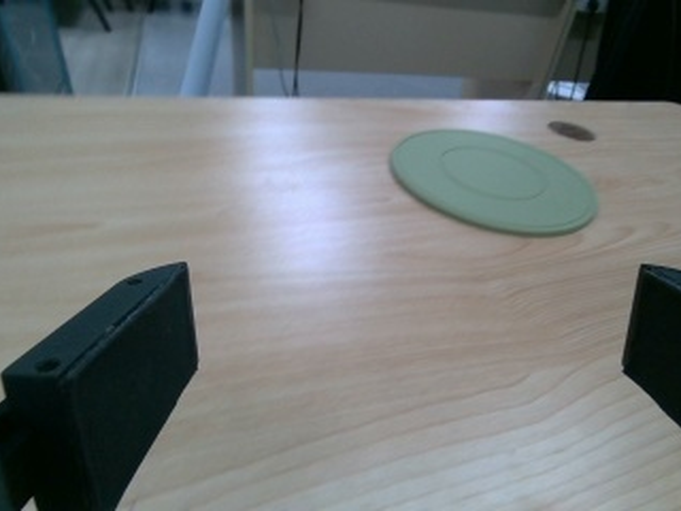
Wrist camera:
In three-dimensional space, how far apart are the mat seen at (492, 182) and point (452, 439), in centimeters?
~21.8 centimeters.
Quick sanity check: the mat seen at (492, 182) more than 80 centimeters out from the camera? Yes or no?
No.
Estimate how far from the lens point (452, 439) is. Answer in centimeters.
~17.8 centimeters.
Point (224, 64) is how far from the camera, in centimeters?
~194.2 centimeters.
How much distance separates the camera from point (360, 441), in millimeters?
~174 millimeters.
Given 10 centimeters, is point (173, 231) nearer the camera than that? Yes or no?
No.
